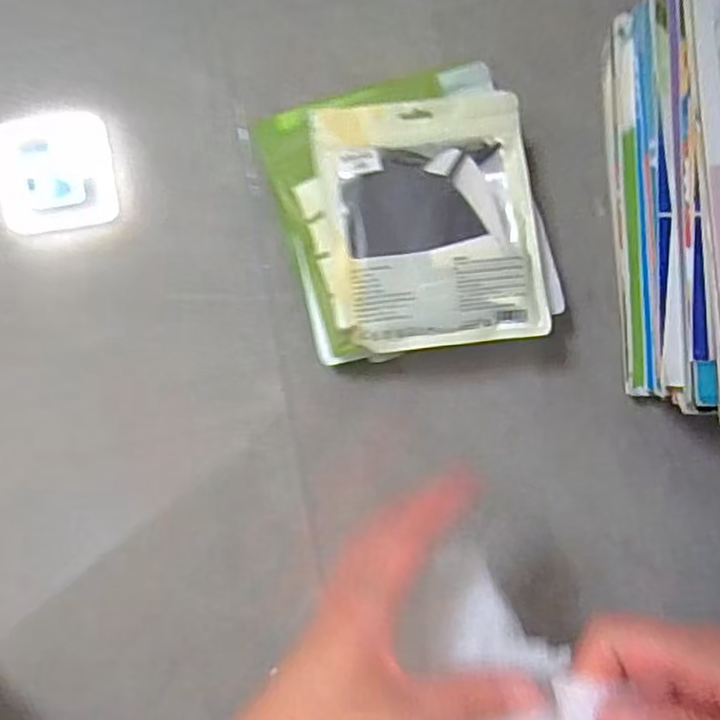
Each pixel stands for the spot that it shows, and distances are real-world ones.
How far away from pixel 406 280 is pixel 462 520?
0.693 ft

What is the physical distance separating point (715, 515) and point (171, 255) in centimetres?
50.4

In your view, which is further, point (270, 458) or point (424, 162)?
point (270, 458)

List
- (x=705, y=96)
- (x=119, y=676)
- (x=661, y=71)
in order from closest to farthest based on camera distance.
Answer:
(x=705, y=96), (x=661, y=71), (x=119, y=676)

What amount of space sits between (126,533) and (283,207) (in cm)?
30.1

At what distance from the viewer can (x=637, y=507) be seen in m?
0.572

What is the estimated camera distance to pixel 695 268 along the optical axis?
1.523ft

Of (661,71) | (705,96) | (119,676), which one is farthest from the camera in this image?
(119,676)

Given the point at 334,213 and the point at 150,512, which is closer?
the point at 334,213

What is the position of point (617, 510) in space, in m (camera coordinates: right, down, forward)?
(0.216, 0.126, 0.573)

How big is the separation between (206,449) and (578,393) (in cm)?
31.4

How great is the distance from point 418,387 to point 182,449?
206mm

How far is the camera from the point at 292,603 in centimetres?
55.6

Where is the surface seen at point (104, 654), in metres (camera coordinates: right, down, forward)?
(-0.213, 0.245, 0.570)

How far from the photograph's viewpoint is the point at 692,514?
573 mm

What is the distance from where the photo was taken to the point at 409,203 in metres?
0.502

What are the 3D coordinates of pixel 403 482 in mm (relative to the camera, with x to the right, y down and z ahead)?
(36, 102, 569)

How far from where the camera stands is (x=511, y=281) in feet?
1.637

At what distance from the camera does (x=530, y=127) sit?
23.12 inches

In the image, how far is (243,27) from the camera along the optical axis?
1.831 feet

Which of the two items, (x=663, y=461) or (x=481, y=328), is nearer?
(x=481, y=328)

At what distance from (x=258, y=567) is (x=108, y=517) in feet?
0.446

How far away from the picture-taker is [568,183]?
582 mm
